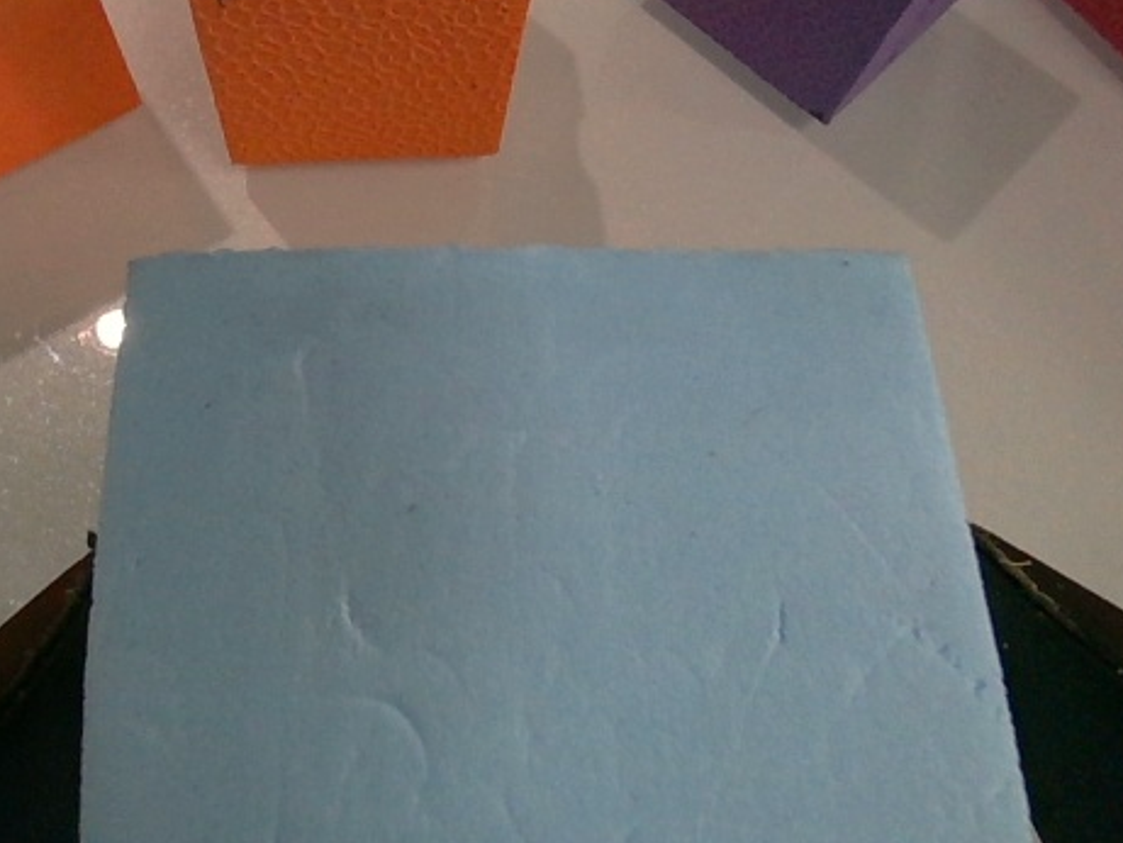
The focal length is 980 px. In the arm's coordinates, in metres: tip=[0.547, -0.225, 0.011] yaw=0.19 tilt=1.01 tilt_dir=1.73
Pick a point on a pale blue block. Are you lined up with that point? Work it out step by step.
Pale blue block: pixel (542, 585)
Spot straight below the gripper: (503, 535)
Error right in the image ~ -0.003 m
Error up in the image ~ -0.014 m
Image right, in the arm's axes = (cos(yaw), sin(yaw)) = (cos(0.19), sin(0.19)) = (0.982, 0.189)
Image up, in the arm's axes = (-sin(yaw), cos(yaw)) = (-0.189, 0.982)
Move = error right * image right + error up * image up = -0.003 * (0.982, 0.189) + (-0.014) * (-0.189, 0.982) = (0.000, -0.014) m
Goal = tip + move = (0.547, -0.225) + (0.000, -0.014) = (0.547, -0.239) m
Length of the move = sqrt(0.000**2 + (-0.014)**2) = 0.014 m
Lined up (within 0.02 m)? 0.014 < 0.02, so yes
